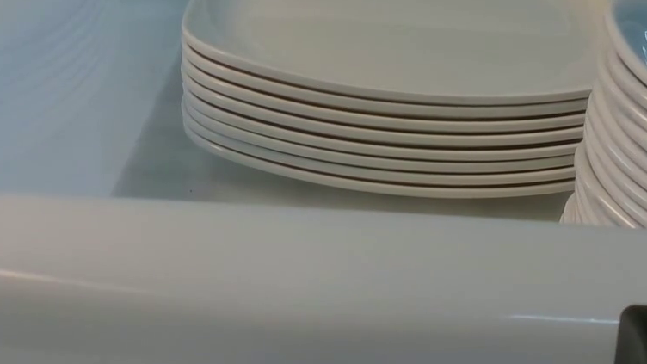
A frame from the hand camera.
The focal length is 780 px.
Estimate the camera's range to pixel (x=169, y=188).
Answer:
Approx. 0.396 m.
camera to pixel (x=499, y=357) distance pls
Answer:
Approx. 0.129 m.
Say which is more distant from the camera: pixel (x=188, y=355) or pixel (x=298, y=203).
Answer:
Pixel (x=298, y=203).
